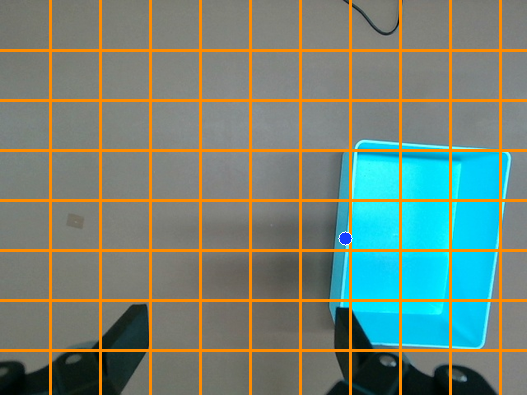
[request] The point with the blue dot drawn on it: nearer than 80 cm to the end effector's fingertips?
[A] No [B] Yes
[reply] [B]
